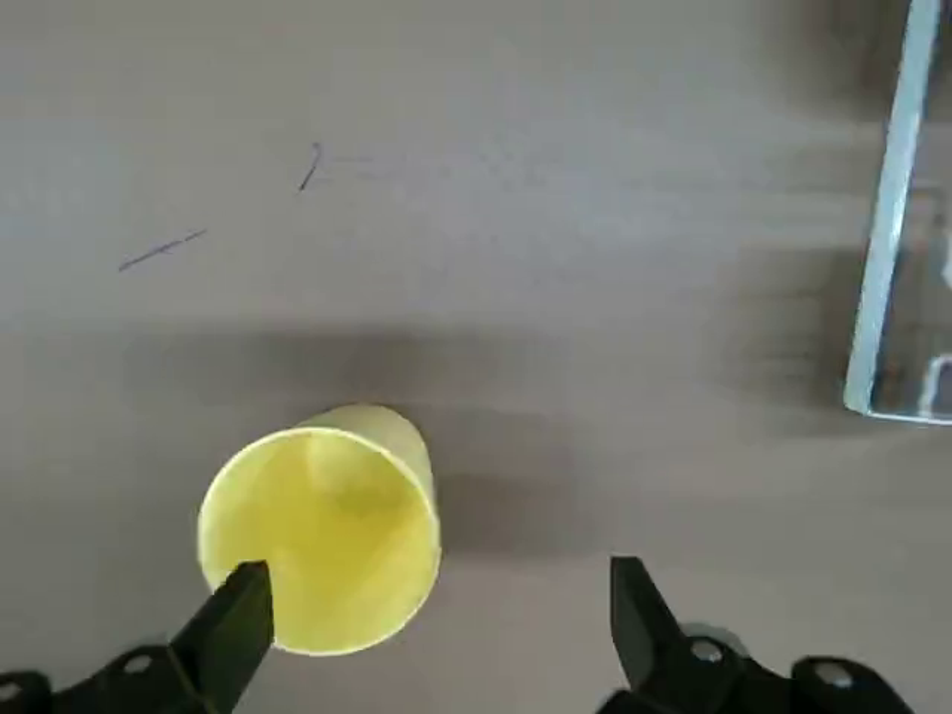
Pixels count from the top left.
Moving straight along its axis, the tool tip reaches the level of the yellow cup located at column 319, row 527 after 8 centimetres.
